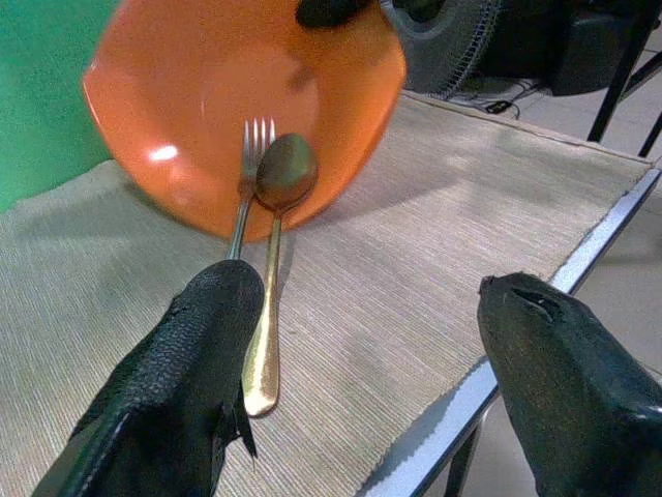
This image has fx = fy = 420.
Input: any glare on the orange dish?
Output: Yes, there's a bright white reflection on its glossy surface.
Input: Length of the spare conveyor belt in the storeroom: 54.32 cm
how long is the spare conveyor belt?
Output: The spare conveyor belt is 54.32 cm long.
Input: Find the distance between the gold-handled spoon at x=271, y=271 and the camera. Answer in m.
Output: 0.244
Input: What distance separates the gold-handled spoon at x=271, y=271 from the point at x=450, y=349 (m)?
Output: 0.107
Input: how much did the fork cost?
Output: Can't tell from the photo.
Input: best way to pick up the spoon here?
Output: Grip it around the middle of the handle and lift slowly so it doesn't drag the fork along.
